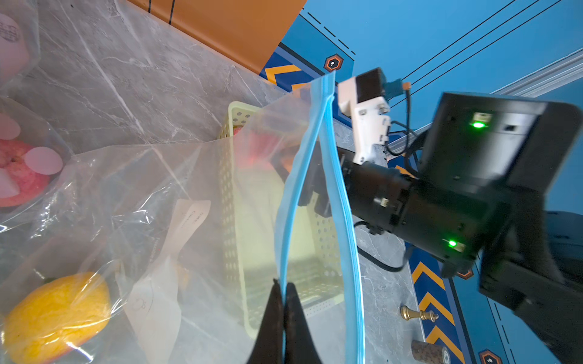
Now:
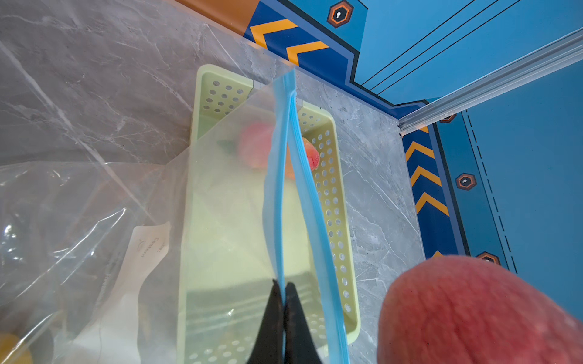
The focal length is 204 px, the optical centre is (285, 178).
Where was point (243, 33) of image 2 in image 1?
[259, 72]
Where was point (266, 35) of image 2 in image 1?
[276, 75]
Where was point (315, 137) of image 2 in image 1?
hidden
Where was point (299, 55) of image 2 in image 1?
[301, 90]
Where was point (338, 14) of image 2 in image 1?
[332, 63]
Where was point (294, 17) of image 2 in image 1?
[299, 63]
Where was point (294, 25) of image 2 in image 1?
[299, 69]
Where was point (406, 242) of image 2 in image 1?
[391, 249]
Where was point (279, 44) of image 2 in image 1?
[286, 82]
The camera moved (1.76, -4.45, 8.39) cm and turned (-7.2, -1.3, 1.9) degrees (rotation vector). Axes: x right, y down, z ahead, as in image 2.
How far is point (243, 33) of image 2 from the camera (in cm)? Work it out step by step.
In image 1: (259, 72)
Lens distortion: small, but non-square pixels can throw off triangulation
Estimated depth ≈ 39.9 cm
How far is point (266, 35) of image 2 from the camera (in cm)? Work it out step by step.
In image 1: (276, 75)
Lens distortion: small, but non-square pixels can throw off triangulation
Estimated depth ≈ 40.7 cm
